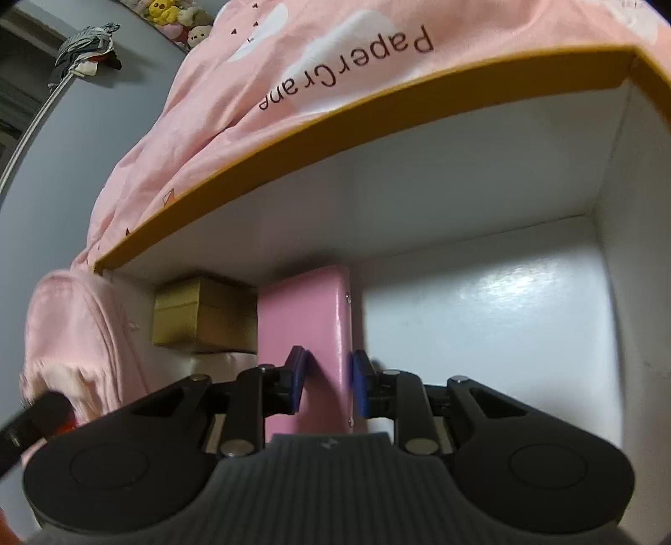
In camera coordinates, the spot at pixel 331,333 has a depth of 15.2 cm.
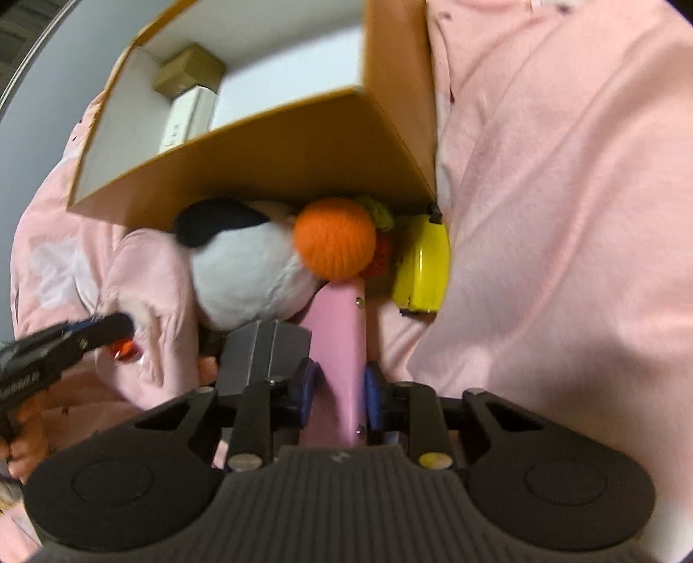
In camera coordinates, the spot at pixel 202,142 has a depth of 11.6 cm.
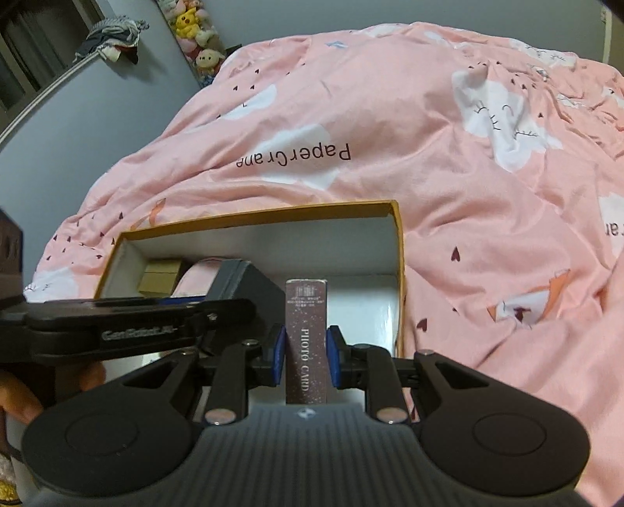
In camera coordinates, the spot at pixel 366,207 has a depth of 20.9 cm.
